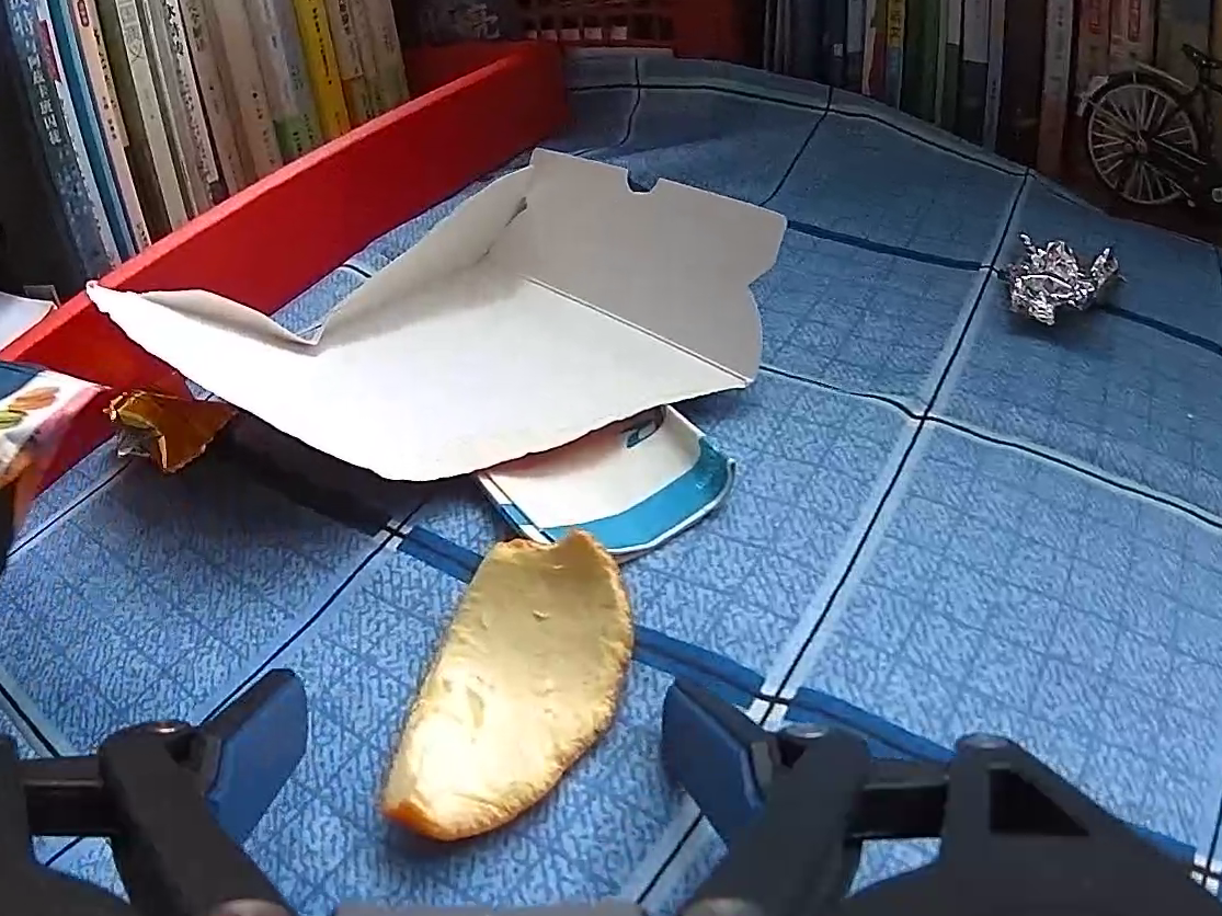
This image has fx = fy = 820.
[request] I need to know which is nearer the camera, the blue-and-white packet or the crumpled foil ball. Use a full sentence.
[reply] In the comparison between the blue-and-white packet and the crumpled foil ball, the closer to the camera is the blue-and-white packet.
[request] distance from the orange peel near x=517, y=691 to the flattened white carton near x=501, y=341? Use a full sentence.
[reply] As the crow flies, the orange peel to the flattened white carton is 13.2 centimeters.
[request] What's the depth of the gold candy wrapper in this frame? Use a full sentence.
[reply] The distance from the camera to the gold candy wrapper is 23.4 centimeters.
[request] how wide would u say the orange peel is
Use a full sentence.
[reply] The real width of the orange peel is roughly 3.9 centimeters.
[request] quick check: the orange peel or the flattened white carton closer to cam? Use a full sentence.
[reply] Out of the orange peel and the flattened white carton, closest to the camera is the orange peel.
